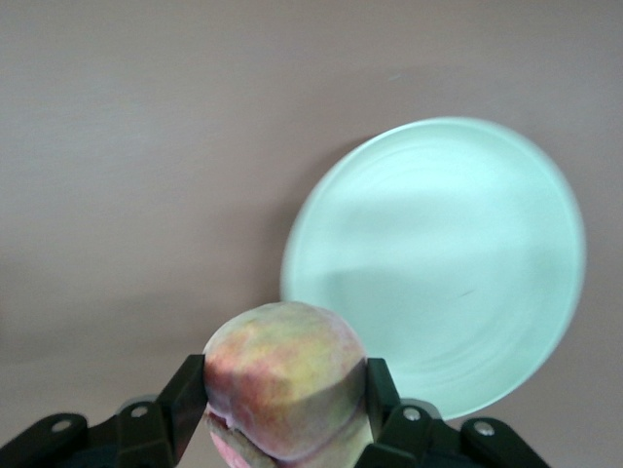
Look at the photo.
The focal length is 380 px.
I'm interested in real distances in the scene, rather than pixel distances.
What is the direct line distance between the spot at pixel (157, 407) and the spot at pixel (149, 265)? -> I'd say 17.2 cm.
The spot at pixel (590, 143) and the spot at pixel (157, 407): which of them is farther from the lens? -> The spot at pixel (590, 143) is farther.
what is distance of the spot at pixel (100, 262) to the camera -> I'd say 26.5 cm.
